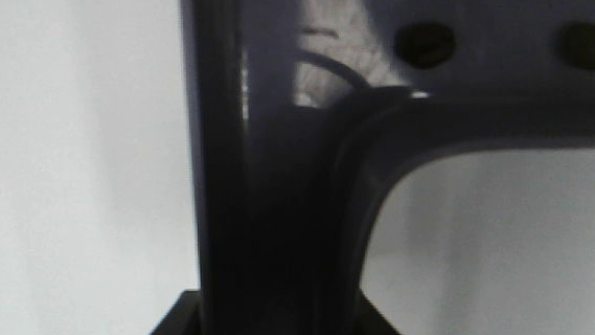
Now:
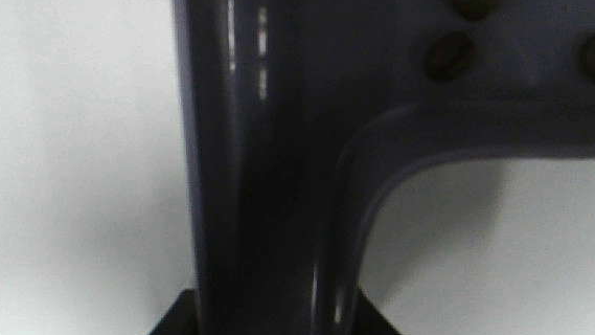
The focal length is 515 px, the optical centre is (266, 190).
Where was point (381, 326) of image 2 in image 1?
on the gripper
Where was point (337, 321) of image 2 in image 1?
on the gripper
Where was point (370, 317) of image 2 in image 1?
on the gripper
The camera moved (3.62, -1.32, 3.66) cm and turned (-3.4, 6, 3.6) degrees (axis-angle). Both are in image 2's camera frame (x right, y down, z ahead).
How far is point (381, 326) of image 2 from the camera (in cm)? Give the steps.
Match in image 1: it moves with the camera, so can't triangulate
Estimated depth ~ 9.8 cm
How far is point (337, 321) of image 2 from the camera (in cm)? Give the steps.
Match in image 1: it moves with the camera, so can't triangulate
Estimated depth ~ 11.2 cm
